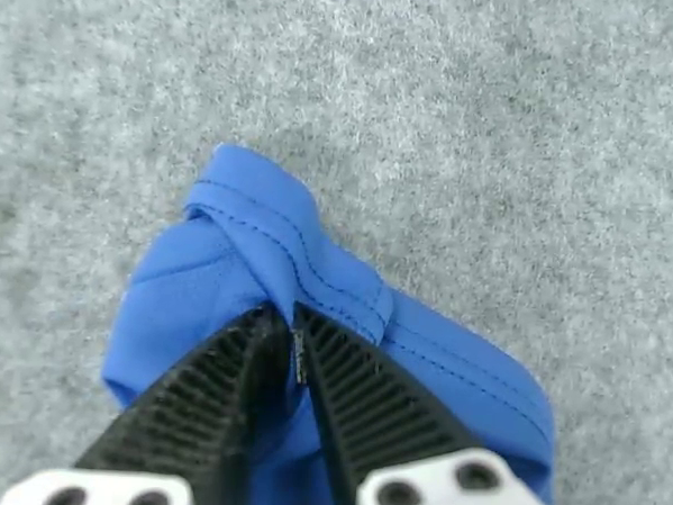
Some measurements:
From the camera, how far is the spot at pixel [170, 484]? Use a full sentence. Answer: Along the camera's viewing axis, the spot at pixel [170, 484] is 7.4 centimeters out.
For this image, determine the depth of the spot at pixel [324, 363]. Use a full sentence. Answer: From the viewpoint of this photo, the spot at pixel [324, 363] is 10.8 centimeters away.
Find the depth of the spot at pixel [123, 324]. Use a full sentence. Answer: The spot at pixel [123, 324] appears at a camera distance of 12.0 centimeters.
Assess if the spot at pixel [282, 21] is at a larger distance from the camera than the spot at pixel [649, 210]. Yes or no? Answer: no
How far from the camera would you say the spot at pixel [646, 375] is? Use a full sentence. Answer: Measured from the camera, the spot at pixel [646, 375] is 17.5 centimeters away.
Does the spot at pixel [436, 503] fall at a range of less than 5 centimeters from the camera? Yes or no? Answer: no
I want to know how far the spot at pixel [170, 484] is from the spot at pixel [649, 210]. Use a full sentence. Answer: The 3D distance between the spot at pixel [170, 484] and the spot at pixel [649, 210] comes to 17.6 centimeters.
Please give distance of the spot at pixel [123, 324] from the spot at pixel [646, 375]. Use a full sentence. Answer: The spot at pixel [123, 324] and the spot at pixel [646, 375] are 16.6 centimeters apart.
